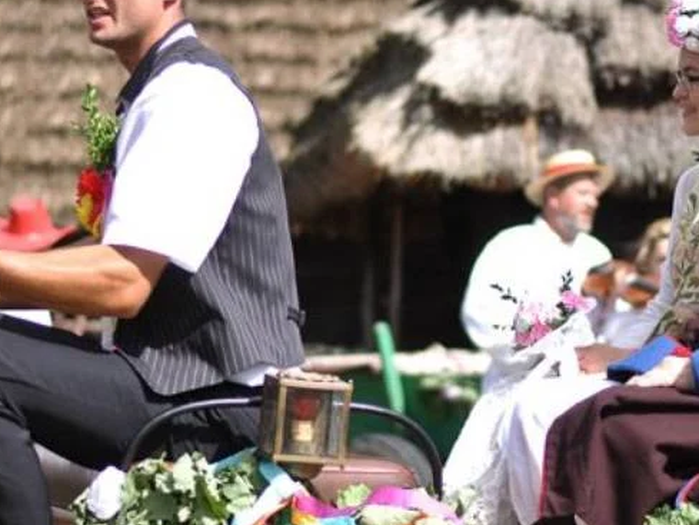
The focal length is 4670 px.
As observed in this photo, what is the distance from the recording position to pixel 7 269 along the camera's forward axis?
868 centimetres

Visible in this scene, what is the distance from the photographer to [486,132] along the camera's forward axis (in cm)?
2801

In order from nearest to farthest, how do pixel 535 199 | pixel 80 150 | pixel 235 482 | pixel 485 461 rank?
1. pixel 235 482
2. pixel 485 461
3. pixel 535 199
4. pixel 80 150

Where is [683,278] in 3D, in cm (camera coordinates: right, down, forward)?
(85, 4, 1180)

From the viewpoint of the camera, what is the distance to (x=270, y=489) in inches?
339

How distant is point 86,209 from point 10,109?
25196mm

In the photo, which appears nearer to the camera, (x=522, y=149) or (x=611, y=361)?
(x=611, y=361)

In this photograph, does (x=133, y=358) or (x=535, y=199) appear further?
(x=535, y=199)

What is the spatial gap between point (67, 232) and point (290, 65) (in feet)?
60.8

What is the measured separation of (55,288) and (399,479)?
1.52 m

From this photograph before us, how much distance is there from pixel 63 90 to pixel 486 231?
13.5 ft

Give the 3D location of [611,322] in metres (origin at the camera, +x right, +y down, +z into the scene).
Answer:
(1.26, 0.29, 22.43)

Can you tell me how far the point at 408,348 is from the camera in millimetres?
34494

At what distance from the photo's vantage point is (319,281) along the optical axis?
35547 mm

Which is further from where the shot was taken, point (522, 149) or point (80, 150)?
point (80, 150)

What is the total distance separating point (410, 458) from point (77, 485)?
781 cm

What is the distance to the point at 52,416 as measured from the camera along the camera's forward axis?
900cm

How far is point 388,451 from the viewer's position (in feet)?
63.8

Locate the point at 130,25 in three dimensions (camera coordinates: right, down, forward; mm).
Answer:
(-448, -487, 9597)

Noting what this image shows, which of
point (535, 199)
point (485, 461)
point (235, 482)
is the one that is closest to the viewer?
point (235, 482)

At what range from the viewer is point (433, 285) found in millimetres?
34308

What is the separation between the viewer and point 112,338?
374 inches

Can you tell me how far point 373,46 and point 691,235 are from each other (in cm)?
1938
